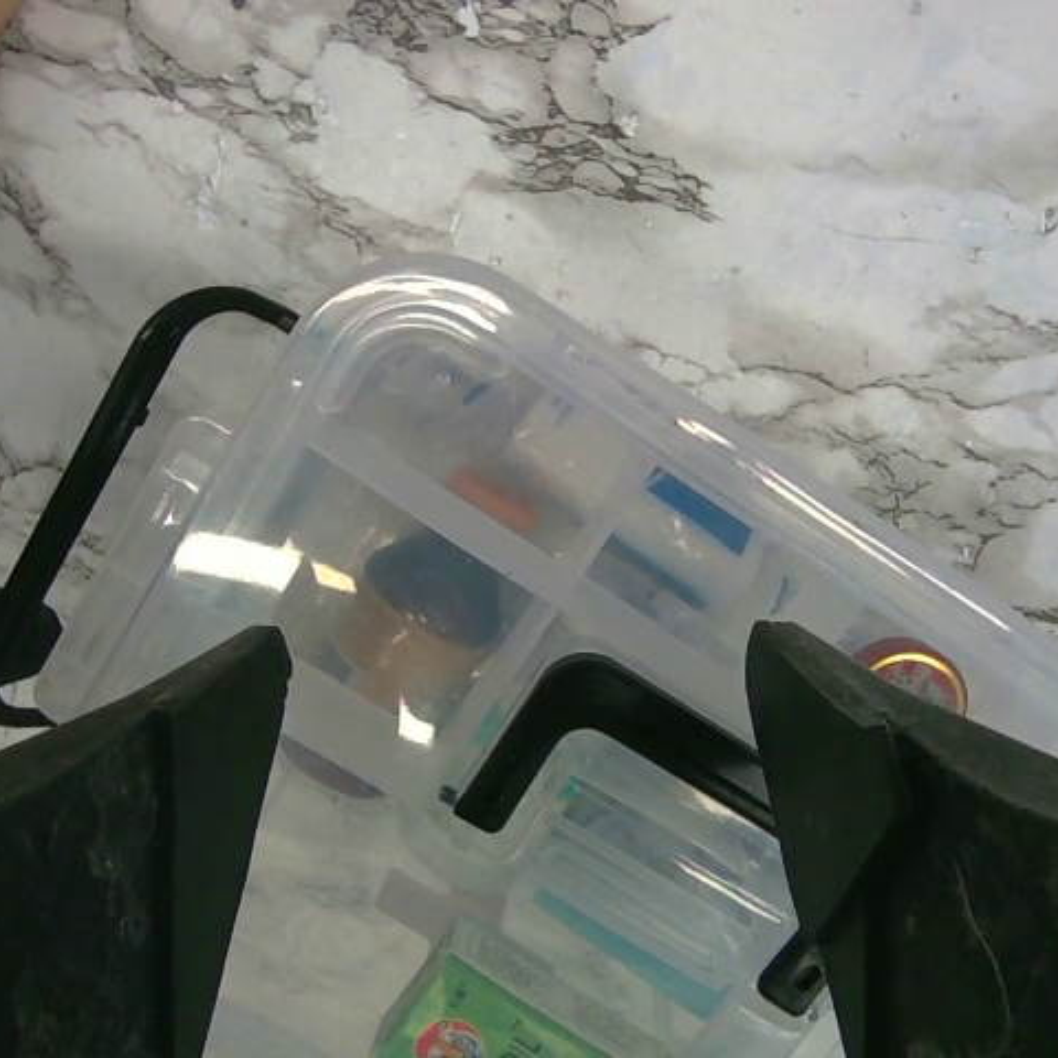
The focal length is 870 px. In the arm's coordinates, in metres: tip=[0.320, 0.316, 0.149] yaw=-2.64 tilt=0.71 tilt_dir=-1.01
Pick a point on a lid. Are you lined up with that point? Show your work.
Lid: pixel (466, 497)
Where the gripper would land if it went straight down: (517, 632)
Offset right in the image: about -0.008 m
Offset up in the image: about 0.025 m
Image right, in the arm's axes = (cos(yaw), sin(yaw)) = (cos(-2.64), sin(-2.64)) = (-0.877, -0.481)
Image up, in the arm's axes = (-sin(yaw), cos(yaw)) = (0.481, -0.877)
Move = offset right * image right + offset up * image up = -0.008 * (-0.877, -0.481) + 0.025 * (0.481, -0.877) = (0.019, -0.018) m
Target = tip + move = (0.320, 0.316) + (0.019, -0.018) = (0.339, 0.298) m
Distance to move = sqrt(0.019^2 + (-0.018)^2) = 0.026 m
Lined up (within 0.02 m)? 0.026 >= 0.02, so no
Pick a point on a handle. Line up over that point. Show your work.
Handle: pixel (583, 693)
Where the gripper would land if it went straight down: (517, 632)
Offset right in the image: about 0.012 m
Offset up in the image: about -0.010 m
Image right, in the arm's axes = (cos(yaw), sin(yaw)) = (cos(-2.64), sin(-2.64)) = (-0.877, -0.481)
Image up, in the arm's axes = (-sin(yaw), cos(yaw)) = (0.481, -0.877)
Move = offset right * image right + offset up * image up = 0.012 * (-0.877, -0.481) + (-0.010) * (0.481, -0.877) = (-0.015, 0.003) m
Target = tip + move = (0.320, 0.316) + (-0.015, 0.003) = (0.305, 0.319) m
Distance to move = sqrt((-0.015)^2 + 0.003^2) = 0.015 m
Lined up already (within 0.02 m)? 0.015 < 0.02, so yes
